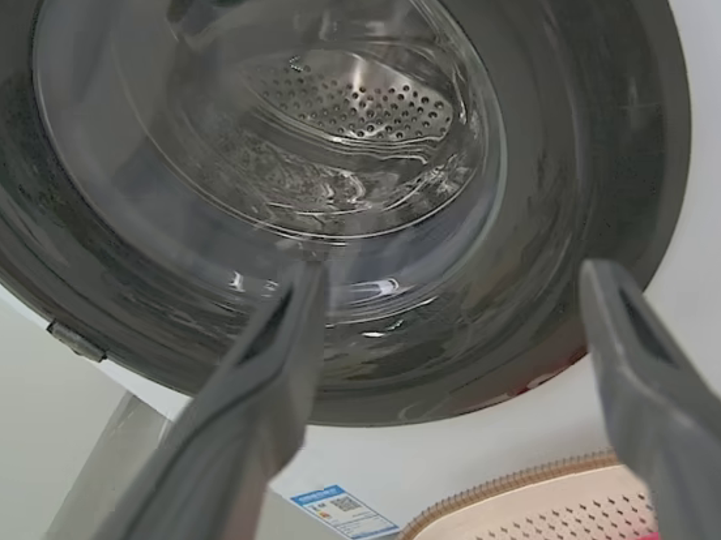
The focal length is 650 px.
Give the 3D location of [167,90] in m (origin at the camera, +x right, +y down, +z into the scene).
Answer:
(-0.130, -0.123, 0.455)

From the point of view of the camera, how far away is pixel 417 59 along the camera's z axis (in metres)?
0.401

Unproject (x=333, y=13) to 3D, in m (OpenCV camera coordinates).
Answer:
(-0.017, -0.158, 0.395)

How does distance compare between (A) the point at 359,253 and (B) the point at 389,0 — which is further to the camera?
(A) the point at 359,253

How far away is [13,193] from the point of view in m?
0.467

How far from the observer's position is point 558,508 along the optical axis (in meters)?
0.551

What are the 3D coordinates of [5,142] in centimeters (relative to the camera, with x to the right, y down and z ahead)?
(-22.9, -8.4, 44.5)

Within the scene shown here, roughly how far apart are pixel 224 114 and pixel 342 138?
0.275 feet

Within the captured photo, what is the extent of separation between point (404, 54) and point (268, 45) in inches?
3.47

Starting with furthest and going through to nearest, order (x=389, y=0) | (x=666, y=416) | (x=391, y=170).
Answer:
(x=391, y=170), (x=389, y=0), (x=666, y=416)

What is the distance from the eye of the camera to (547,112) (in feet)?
1.138

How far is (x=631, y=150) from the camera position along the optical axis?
33.4cm

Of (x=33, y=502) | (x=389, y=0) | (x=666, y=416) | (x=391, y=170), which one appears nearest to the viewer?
(x=666, y=416)

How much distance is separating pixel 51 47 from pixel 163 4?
7.5 centimetres

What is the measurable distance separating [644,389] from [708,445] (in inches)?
0.48

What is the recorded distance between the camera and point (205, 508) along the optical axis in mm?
77

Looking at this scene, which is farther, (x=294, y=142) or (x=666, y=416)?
(x=294, y=142)

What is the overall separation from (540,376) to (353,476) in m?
0.295

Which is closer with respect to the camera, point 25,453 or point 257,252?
point 257,252

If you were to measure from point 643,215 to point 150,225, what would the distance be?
1.157 feet

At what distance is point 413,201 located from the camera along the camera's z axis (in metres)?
0.479

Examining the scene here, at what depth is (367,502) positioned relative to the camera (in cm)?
72.2

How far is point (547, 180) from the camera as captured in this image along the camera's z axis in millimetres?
377
